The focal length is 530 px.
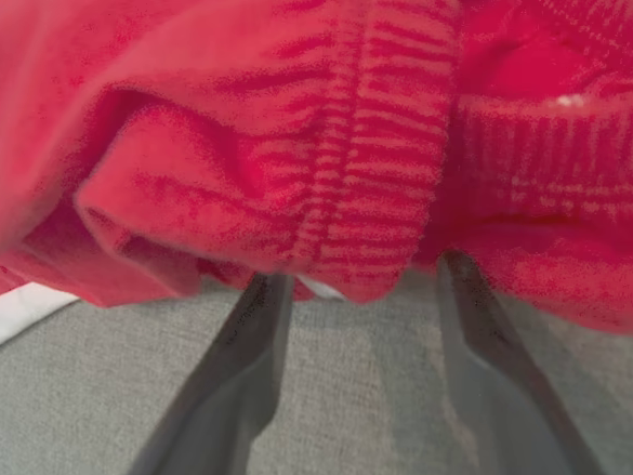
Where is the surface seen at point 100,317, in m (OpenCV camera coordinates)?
(-0.078, 0.029, 0.201)

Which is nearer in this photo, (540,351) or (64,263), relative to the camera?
(540,351)

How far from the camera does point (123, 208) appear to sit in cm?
9.5

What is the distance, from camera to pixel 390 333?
0.387 ft

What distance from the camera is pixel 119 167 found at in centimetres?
9.5

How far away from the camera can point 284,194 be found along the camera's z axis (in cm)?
8.6

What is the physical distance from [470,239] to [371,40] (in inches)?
1.79

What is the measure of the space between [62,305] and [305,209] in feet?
0.55

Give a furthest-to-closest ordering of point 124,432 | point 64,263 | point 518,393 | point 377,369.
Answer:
point 124,432 > point 64,263 > point 377,369 > point 518,393

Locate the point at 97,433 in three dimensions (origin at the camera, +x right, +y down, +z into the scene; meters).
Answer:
(-0.074, 0.067, 0.189)

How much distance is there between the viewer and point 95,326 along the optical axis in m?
0.20

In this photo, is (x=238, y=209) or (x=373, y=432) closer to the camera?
(x=238, y=209)

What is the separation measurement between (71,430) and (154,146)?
14.9cm

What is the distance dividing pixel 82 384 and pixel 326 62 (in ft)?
0.55

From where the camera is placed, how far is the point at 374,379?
119 millimetres

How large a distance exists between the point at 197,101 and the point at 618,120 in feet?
0.22

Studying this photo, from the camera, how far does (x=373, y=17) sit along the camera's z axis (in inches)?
3.21

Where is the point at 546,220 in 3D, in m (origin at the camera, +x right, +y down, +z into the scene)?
(0.043, -0.003, 0.096)

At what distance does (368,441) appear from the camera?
0.386ft

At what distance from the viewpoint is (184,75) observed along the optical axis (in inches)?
3.37

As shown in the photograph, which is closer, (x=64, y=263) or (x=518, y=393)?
(x=518, y=393)

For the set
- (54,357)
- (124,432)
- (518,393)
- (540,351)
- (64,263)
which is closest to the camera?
(518,393)

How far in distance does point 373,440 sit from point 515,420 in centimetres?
5.3
